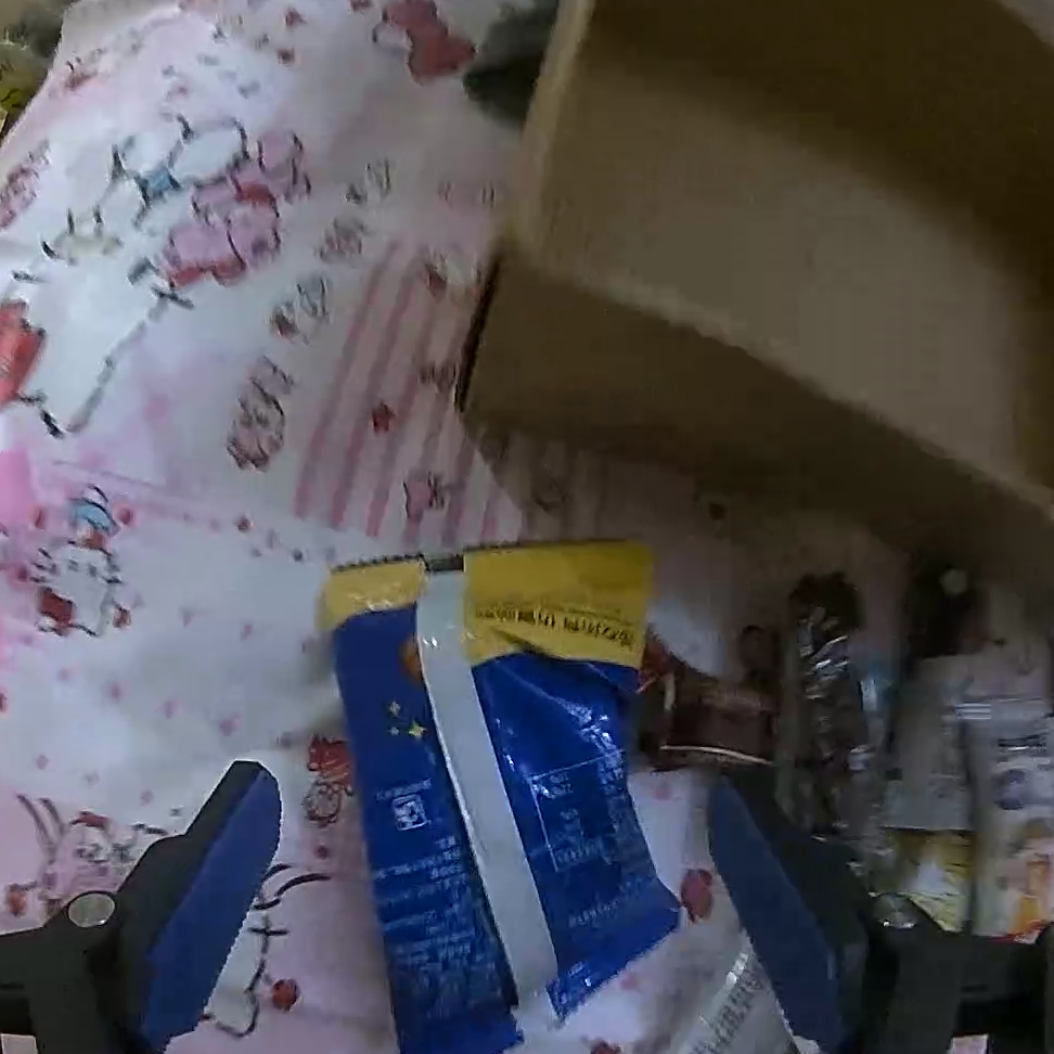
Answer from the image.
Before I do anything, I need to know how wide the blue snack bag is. about 53 millimeters
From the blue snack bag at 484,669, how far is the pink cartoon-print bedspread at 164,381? about 115 millimeters
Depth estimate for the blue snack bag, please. about 130 millimeters
